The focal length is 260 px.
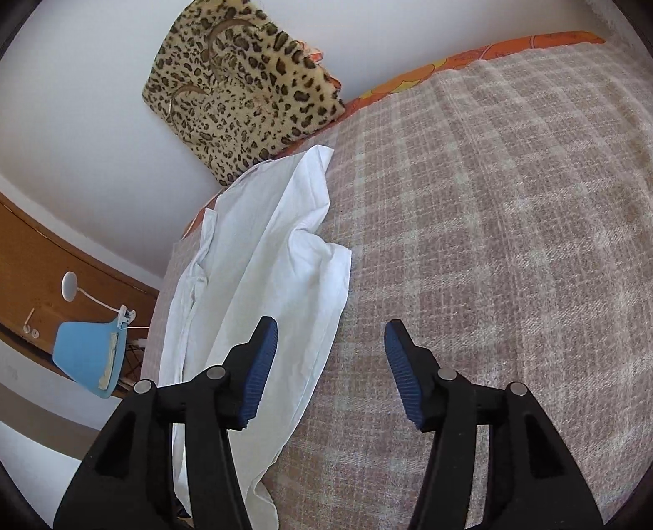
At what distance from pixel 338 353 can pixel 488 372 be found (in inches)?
4.09

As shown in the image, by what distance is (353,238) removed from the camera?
217 mm

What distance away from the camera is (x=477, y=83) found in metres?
0.190

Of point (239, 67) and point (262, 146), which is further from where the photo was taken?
point (262, 146)

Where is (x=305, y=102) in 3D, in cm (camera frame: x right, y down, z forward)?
(-3.4, -25.7, 34.4)

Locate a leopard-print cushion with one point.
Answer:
(239, 88)

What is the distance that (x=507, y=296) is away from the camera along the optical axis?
0.390 feet

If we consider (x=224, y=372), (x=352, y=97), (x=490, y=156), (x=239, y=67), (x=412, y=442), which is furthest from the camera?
(x=352, y=97)

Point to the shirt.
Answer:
(269,279)

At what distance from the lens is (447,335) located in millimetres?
134

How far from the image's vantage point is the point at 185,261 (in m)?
0.570

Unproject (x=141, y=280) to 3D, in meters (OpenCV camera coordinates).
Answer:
(-1.412, 0.123, 1.578)

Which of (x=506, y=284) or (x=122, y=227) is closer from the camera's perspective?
(x=506, y=284)

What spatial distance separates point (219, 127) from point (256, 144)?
98 mm

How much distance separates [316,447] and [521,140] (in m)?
0.284

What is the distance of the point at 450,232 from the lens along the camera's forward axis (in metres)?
0.160

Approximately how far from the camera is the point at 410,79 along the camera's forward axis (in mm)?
285

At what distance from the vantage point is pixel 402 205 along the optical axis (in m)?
0.197
